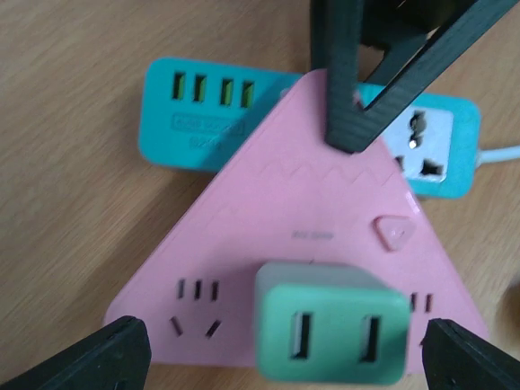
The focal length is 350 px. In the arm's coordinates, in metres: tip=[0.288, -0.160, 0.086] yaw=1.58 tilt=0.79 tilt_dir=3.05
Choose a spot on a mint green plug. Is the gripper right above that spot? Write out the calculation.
Mint green plug: pixel (332, 325)
Spot straight below the gripper: (286, 337)
Error right in the image ≈ 0.011 m
Error up in the image ≈ 0.003 m
Image right, in the arm's axes = (cos(yaw), sin(yaw)) = (cos(1.58), sin(1.58)) = (-0.009, 1.000)
Image up, in the arm's axes = (-sin(yaw), cos(yaw)) = (-1.000, -0.009)
Move = error right · image right + error up · image up = 0.011 · (-0.009, 1.000) + 0.003 · (-1.000, -0.009) = (-0.003, 0.011) m
New position = tip + move = (0.288, -0.160) + (-0.003, 0.011) = (0.285, -0.149) m
Distance to move = √((-0.003)² + 0.011²) = 0.011 m
Lined up (within 0.02 m)? 0.011 < 0.02, so yes
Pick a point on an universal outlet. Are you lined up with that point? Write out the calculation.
Universal outlet: pixel (202, 107)
Spot straight below the gripper: (286, 337)
Error right in the image ≈ -0.036 m
Error up in the image ≈ 0.097 m
Image right, in the arm's axes = (cos(yaw), sin(yaw)) = (cos(1.58), sin(1.58)) = (-0.009, 1.000)
Image up, in the arm's axes = (-sin(yaw), cos(yaw)) = (-1.000, -0.009)
Move = error right · image right + error up · image up = -0.036 · (-0.009, 1.000) + 0.097 · (-1.000, -0.009) = (-0.097, -0.037) m
New position = tip + move = (0.288, -0.160) + (-0.097, -0.037) = (0.191, -0.197) m
Distance to move = √((-0.097)² + (-0.037)²) = 0.104 m
Lined up (within 0.02 m)? 0.104 ≥ 0.02, so no
